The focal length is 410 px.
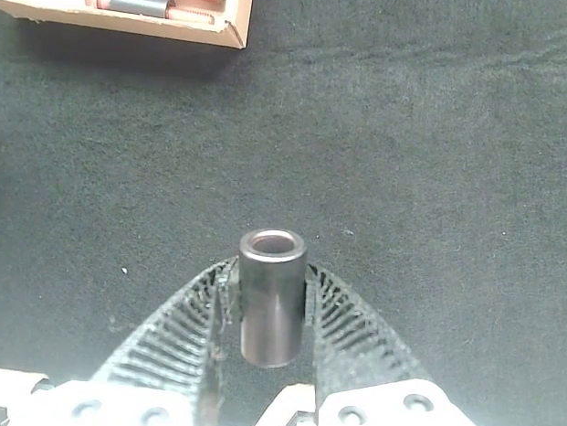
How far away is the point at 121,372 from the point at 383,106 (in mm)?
213

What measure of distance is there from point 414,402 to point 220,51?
0.237 m

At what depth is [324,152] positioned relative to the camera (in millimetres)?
256

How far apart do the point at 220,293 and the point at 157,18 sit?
7.36 inches

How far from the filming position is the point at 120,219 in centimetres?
27.7

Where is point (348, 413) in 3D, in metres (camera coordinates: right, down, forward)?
(0.012, 0.036, 0.076)

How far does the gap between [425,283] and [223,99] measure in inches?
6.66

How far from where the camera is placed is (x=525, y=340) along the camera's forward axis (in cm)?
24.7

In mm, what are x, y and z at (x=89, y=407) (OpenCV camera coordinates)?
(-34, 34, 73)

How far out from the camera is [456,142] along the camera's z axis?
246 millimetres

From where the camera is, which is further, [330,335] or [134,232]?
[134,232]

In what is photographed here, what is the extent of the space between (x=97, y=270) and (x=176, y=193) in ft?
0.255

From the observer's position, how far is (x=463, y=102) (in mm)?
244

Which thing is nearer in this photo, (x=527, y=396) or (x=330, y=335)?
(x=330, y=335)

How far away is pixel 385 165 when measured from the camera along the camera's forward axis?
25.2cm

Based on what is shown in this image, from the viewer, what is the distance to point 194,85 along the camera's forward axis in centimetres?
26.5

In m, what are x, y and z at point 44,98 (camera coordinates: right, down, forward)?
(-0.161, -0.077, 0.276)

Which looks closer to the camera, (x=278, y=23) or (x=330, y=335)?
(x=330, y=335)

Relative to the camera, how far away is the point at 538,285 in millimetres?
245

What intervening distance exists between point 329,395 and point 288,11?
23.4cm

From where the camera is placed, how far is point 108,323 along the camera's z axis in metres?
0.284
